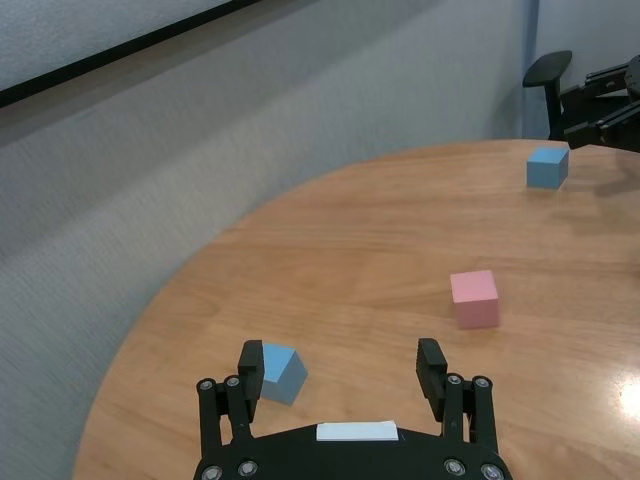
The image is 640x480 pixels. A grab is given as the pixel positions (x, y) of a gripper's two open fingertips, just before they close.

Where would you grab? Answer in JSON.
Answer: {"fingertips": [[440, 311], [512, 304]]}

